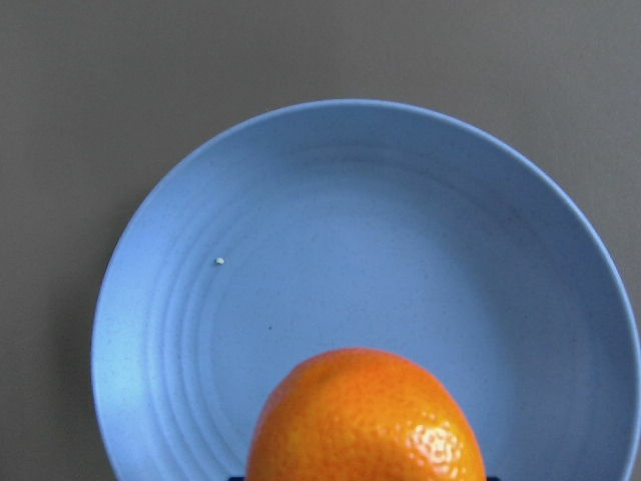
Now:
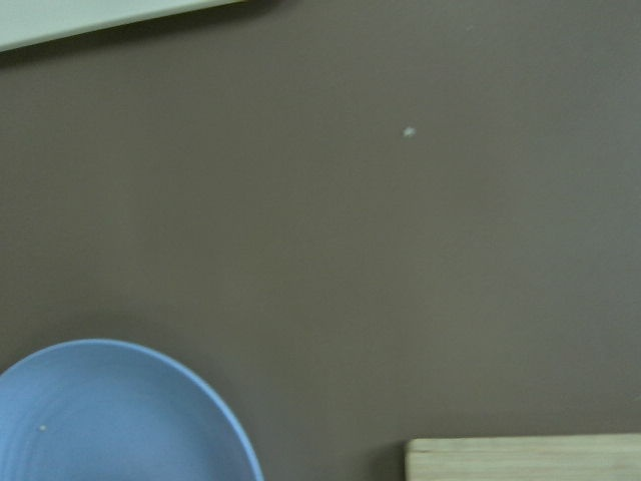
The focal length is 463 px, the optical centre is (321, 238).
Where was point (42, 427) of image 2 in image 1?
[220, 259]
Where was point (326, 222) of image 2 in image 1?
out of view
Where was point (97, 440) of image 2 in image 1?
[296, 278]
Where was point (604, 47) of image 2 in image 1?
out of view
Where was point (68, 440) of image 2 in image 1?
[253, 280]
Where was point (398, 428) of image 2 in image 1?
out of view
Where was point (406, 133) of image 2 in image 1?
out of view
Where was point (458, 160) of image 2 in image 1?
out of view
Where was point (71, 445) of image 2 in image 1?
[258, 287]
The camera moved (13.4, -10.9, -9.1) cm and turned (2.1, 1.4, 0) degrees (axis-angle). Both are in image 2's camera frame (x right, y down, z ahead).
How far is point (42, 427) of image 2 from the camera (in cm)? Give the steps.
Match in image 1: (220, 259)
Lens distortion: small
Without the rotation = (220, 259) rotated by (-2.1, -1.4, 0) degrees = (208, 276)
Parallax in x = 208 - 42 = 166 px
Pixels from centre = 208 - 321 = -113 px
Depth = (focal length · move right - pixels from centre · move ahead) / parallax = (463 · 13.4 - (-113) · (-9.1)) / 166 = (6204.2 - 1028.3) / 166 = 5175.9 / 166 = 31.2 cm
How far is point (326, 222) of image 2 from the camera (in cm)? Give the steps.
Match in image 1: out of view, so can't triangulate
Estimated depth ≈ 29.2 cm
